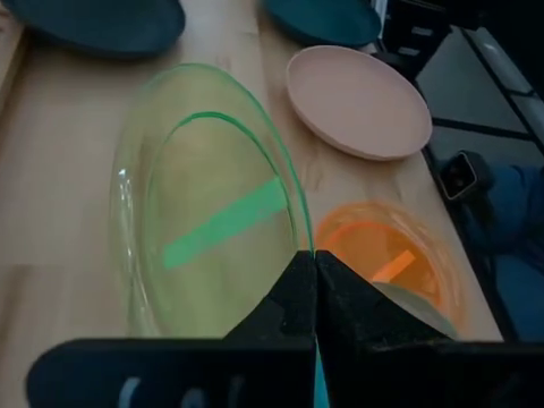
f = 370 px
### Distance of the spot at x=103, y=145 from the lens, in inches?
13.7 inches

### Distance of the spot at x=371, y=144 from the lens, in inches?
17.4 inches

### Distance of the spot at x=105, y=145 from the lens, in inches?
13.7 inches

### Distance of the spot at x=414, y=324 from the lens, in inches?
2.5 inches

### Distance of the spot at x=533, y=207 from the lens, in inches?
19.6 inches

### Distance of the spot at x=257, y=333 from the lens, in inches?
2.4 inches

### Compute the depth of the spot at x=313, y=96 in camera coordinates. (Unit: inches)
18.3 inches

